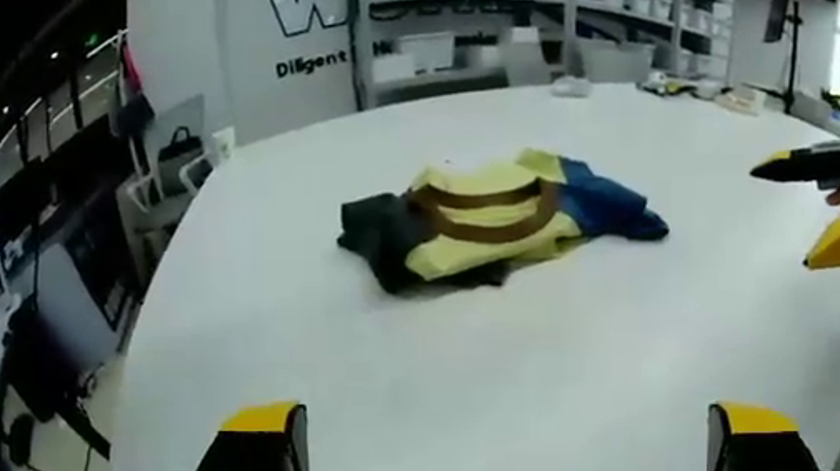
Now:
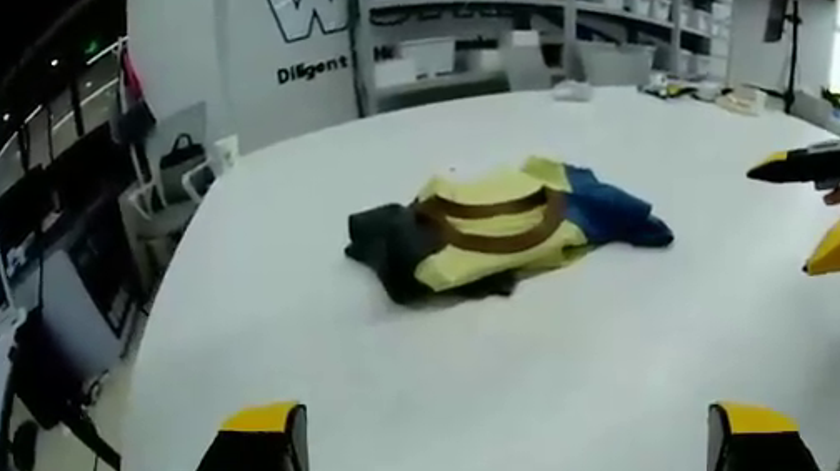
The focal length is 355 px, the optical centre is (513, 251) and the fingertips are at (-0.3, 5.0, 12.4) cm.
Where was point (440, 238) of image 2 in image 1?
[431, 228]
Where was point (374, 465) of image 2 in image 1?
[366, 457]
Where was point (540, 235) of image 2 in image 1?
[533, 226]
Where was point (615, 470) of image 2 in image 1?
[610, 467]
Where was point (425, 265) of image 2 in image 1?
[416, 254]
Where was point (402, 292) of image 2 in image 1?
[393, 281]
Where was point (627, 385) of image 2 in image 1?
[622, 379]
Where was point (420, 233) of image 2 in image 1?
[413, 223]
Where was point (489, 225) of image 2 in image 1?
[481, 215]
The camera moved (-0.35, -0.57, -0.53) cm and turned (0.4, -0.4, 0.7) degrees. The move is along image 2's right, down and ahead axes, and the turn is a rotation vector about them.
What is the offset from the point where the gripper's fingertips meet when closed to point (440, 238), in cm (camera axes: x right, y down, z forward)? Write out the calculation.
In image 1: (431, 228)
Lens distortion: small
Without the rotation = (431, 228) rotated by (-0.4, 0.4, -0.7) degrees = (433, 232)
Disparity in x = 433 − 440 = -7 px, too small to triangulate
Depth by eye ≈ 31.1 cm
Right of the camera = (x − centre x) × depth / focal length = (440 − 513) × 31.1 / 355 = -6.4 cm
Down from the camera = (y − centre y) × depth / focal length = (238 − 251) × 31.1 / 355 = -1.1 cm
From the fingertips = (right, down, depth) − fingertips = (-6.4, -1.1, 31.1) − (-0.3, 5.0, 12.4) = (-6.1, -6.1, 18.7) cm
Is that point where the fingertips would close? no
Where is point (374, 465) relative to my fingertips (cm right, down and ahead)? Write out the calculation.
In image 1: (366, 457)
Lens distortion: too large to triangulate
Depth by eye ≈ 17.2 cm
Right of the camera ≈ -8.3 cm
Down from the camera ≈ 12.8 cm
From the fingertips = (right, down, depth) − fingertips = (-8.3, 12.8, 17.2) − (-0.3, 5.0, 12.4) = (-8.0, 7.8, 4.8) cm
Is that point where the fingertips would close? no
